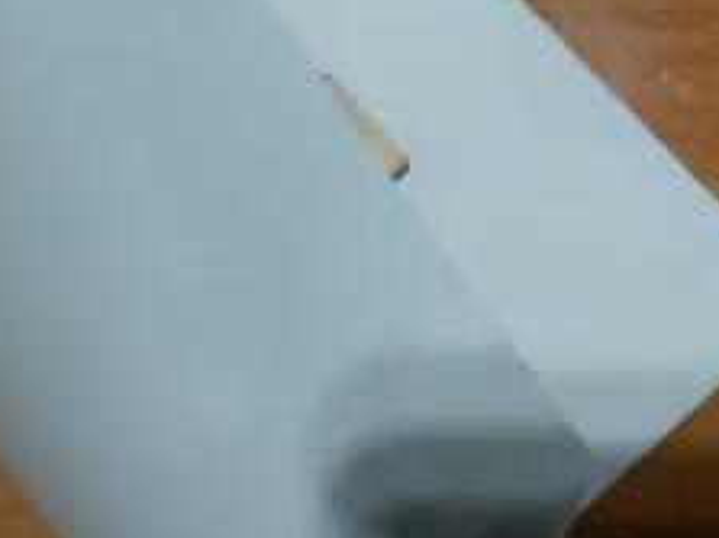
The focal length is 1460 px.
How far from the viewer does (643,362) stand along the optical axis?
0.307 meters

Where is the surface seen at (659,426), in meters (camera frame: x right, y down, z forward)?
(0.062, 0.033, 0.307)

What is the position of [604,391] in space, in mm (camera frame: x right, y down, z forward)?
(51, 26, 308)

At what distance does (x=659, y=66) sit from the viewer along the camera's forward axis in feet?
1.012

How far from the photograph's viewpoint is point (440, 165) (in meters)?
0.309

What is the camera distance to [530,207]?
30.8 centimetres

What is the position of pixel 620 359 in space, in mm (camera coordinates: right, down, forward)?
(55, 19, 307)

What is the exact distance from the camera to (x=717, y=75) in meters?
0.308

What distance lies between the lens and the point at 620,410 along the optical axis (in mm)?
307

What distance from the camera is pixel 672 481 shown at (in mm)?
308

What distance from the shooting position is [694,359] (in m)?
0.307

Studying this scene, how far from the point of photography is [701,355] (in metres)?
0.307
